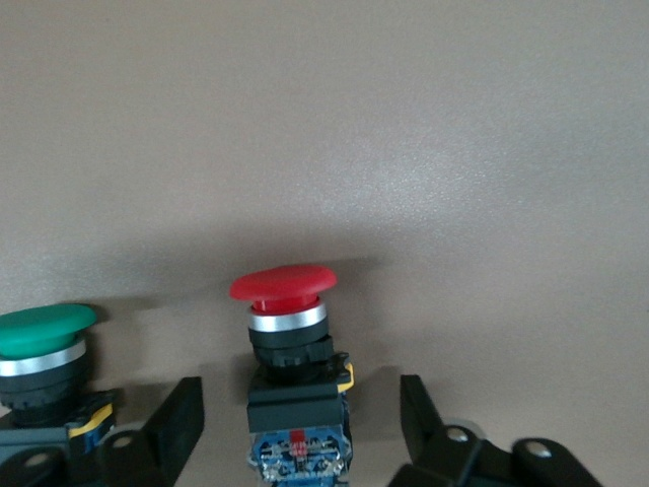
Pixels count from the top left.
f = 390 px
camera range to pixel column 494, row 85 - 163mm
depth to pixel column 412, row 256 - 167mm
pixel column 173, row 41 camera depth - 165mm
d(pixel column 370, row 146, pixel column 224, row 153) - 62mm
